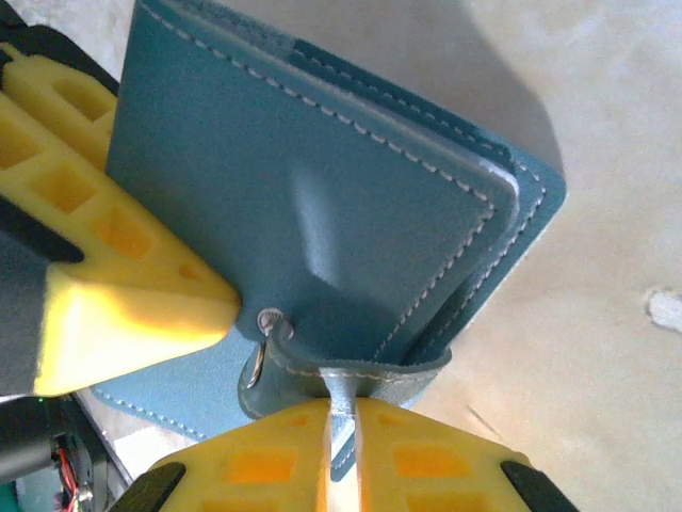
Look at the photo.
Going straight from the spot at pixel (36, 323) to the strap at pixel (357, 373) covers 5.7 cm.
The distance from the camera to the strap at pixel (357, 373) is 8.4 cm.
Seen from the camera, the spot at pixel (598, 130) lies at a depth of 7.1 cm.
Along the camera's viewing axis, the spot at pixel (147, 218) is 8.0 cm out.
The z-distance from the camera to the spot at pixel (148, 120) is 7.4 cm.
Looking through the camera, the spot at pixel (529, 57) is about 7.7 cm away.
